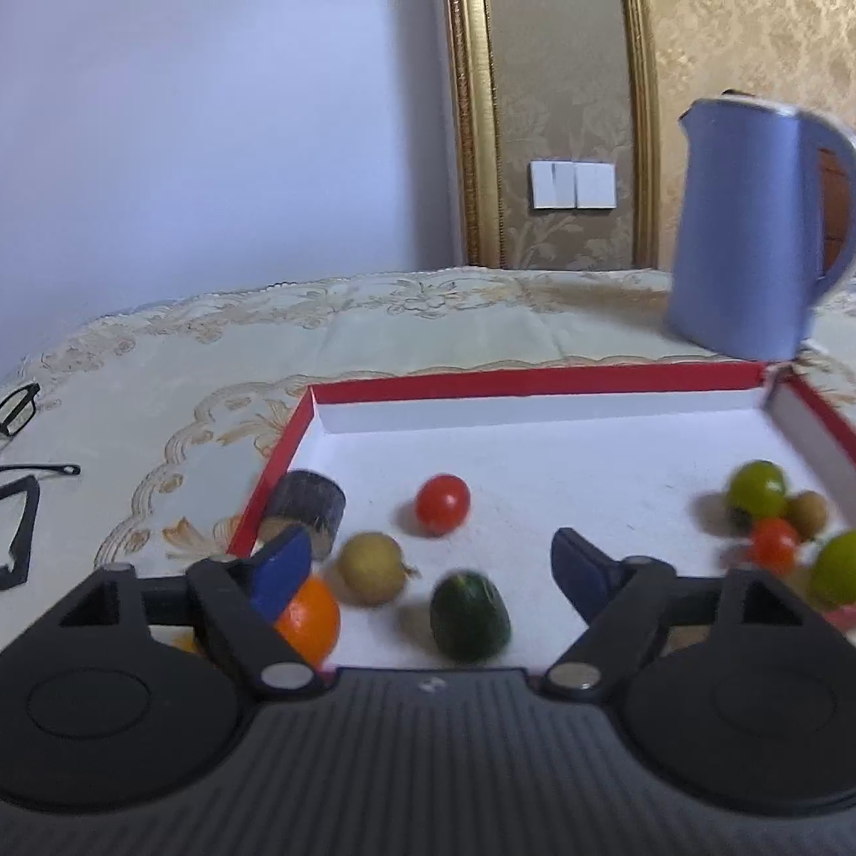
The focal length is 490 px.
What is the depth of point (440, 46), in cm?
70.3
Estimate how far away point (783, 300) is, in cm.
33.4
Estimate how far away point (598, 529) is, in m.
0.217
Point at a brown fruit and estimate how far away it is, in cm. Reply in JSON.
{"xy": [373, 567], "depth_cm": 18.0}
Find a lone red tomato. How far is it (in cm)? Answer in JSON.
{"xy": [442, 504], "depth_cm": 21.5}
